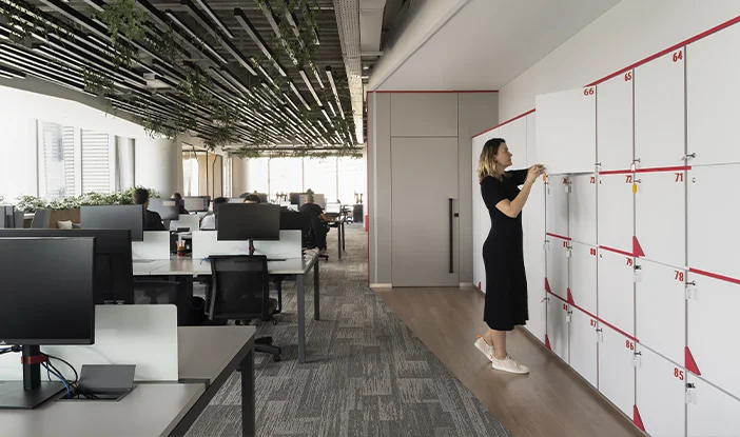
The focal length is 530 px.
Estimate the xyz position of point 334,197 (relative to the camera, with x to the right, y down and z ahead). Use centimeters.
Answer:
(-167, -99, 2500)

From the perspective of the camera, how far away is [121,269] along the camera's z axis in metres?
2.20

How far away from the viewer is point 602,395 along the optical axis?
3820mm

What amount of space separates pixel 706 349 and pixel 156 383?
2.53m

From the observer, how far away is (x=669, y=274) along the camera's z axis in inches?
115

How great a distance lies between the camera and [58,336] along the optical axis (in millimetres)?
1721

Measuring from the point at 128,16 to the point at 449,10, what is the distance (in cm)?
287

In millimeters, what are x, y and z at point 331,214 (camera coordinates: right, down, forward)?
(-1096, -120, 15094)

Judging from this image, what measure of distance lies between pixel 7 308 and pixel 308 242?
7.98 m

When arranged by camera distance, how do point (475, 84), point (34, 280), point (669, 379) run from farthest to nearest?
point (475, 84), point (669, 379), point (34, 280)

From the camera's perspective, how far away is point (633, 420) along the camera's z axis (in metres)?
3.37

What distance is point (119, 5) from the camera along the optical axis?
470cm

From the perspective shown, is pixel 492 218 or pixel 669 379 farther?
pixel 492 218

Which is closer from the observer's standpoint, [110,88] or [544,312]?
[544,312]

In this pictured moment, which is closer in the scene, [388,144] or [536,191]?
[536,191]

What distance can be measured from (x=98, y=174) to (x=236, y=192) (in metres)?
10.6

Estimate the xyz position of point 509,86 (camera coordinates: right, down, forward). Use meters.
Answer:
(1.98, -1.87, 7.52)

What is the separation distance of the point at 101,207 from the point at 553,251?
4.05 m

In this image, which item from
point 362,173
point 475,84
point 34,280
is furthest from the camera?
point 362,173

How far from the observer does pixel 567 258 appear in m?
4.36

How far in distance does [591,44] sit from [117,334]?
4.75 metres

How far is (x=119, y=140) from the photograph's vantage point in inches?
587

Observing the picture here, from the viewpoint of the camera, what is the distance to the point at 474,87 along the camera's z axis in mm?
7887
